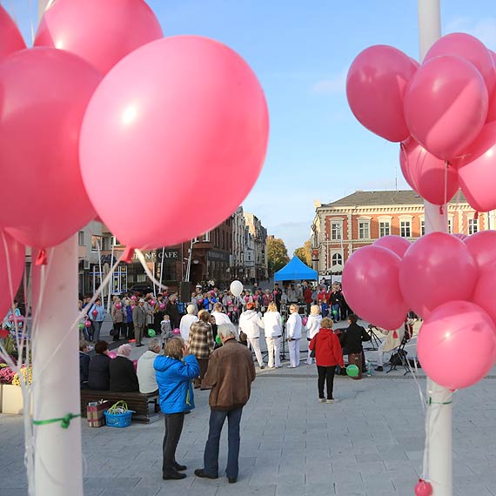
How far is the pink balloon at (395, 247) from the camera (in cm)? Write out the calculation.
Edges: (376, 240), (404, 254)
Real size ≈ 25.6 cm
Size in the image = √((404 − 376)² + (254 − 240)²) = 31 px
Focal length ≈ 550 px
Distance from the camera = focal length × real size / size in the image = 550 × 25.6 / 31 = 454.2 cm
